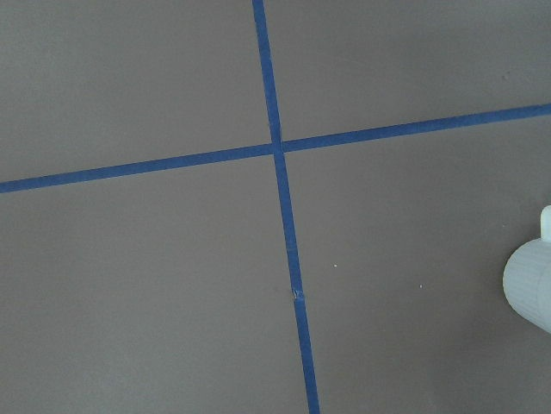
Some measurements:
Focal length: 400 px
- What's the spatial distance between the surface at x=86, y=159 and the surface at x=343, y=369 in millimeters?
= 309
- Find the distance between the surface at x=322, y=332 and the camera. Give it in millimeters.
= 371
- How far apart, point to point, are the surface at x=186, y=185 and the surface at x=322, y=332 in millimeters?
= 185
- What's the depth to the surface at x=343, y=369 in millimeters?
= 371
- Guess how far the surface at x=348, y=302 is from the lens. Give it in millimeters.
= 369
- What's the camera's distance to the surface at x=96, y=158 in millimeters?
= 373
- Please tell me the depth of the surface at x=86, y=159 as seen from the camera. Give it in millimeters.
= 374
